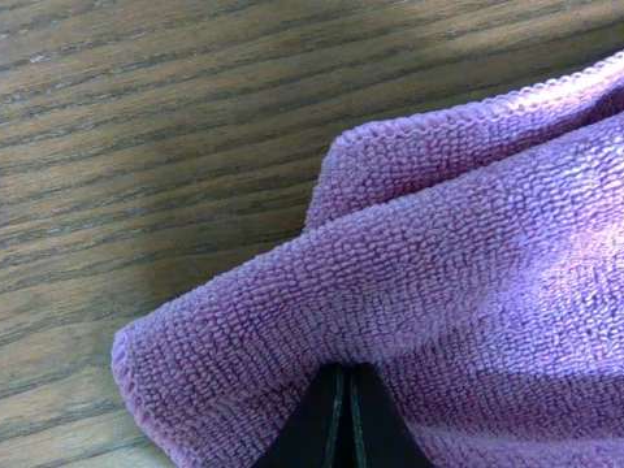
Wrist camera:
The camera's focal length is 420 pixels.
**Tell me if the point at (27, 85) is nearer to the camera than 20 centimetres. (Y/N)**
Y

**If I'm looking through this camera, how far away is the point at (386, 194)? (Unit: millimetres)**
~86 millimetres

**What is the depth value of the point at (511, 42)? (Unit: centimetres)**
~9.5 centimetres

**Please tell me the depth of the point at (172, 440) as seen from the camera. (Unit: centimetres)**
~8.7 centimetres

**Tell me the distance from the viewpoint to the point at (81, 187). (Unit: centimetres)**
~10.0 centimetres

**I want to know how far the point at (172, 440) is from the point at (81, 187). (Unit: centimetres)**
~5.9 centimetres

